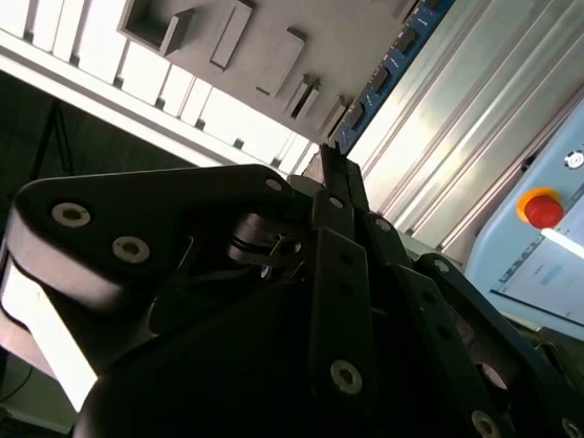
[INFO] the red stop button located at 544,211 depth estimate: 35.6cm.
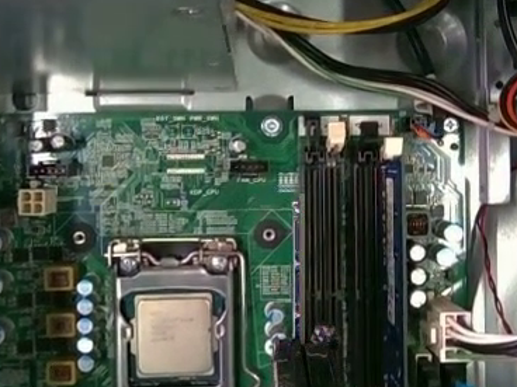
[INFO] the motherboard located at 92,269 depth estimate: 21.9cm.
